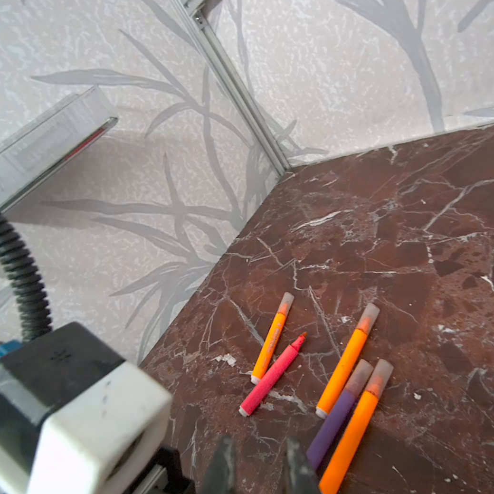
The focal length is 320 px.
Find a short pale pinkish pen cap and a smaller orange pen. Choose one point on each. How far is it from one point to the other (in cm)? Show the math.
Short pale pinkish pen cap: pixel (382, 372), depth: about 31.9 cm
Smaller orange pen: pixel (274, 332), depth: about 44.5 cm
Difference in the image plane: about 10.1 cm
Depth difference = 44.5 - 31.9 = 12.6 cm
Distance = sqrt(difference in the image plane^2 + depth difference^2) = sqrt(10.1^2 + 12.6^2) = 16.1 cm
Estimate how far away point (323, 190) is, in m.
0.646
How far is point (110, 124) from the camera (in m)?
0.526
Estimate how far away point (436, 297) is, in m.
0.350
